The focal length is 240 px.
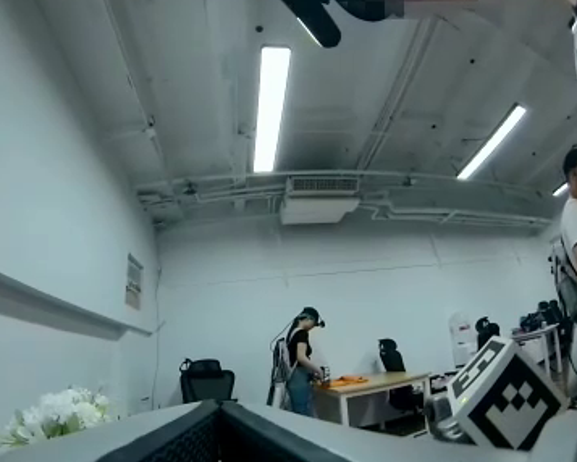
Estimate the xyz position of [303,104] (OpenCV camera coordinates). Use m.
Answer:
(0.200, -1.361, 2.634)

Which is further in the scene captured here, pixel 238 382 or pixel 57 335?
pixel 238 382

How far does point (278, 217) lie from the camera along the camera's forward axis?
3713 mm

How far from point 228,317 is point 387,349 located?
1.985 metres

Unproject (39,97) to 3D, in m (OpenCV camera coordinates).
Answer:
(-1.387, -0.928, 0.937)

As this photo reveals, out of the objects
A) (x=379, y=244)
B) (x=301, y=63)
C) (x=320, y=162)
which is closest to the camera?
(x=301, y=63)

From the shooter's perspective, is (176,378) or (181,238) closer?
(176,378)

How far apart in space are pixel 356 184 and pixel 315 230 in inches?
35.89

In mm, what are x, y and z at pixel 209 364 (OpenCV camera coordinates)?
(-672, 1203, 1892)

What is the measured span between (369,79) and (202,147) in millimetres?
1919

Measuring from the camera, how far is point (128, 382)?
171.7 centimetres

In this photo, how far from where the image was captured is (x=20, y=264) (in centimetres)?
71.4

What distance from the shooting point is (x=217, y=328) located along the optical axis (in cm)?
276.6

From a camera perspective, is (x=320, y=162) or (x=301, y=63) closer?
(x=301, y=63)

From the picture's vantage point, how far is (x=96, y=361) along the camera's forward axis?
1.365 m

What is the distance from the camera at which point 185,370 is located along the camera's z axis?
73.93 inches

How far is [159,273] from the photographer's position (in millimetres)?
2941

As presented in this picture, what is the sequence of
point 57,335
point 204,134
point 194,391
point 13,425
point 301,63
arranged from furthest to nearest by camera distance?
point 204,134 > point 301,63 > point 194,391 > point 57,335 > point 13,425

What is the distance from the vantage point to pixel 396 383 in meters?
1.940

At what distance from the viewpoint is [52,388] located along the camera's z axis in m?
0.815

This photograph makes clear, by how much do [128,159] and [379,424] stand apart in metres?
4.337

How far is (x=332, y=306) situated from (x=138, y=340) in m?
2.490

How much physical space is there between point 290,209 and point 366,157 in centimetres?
122.1
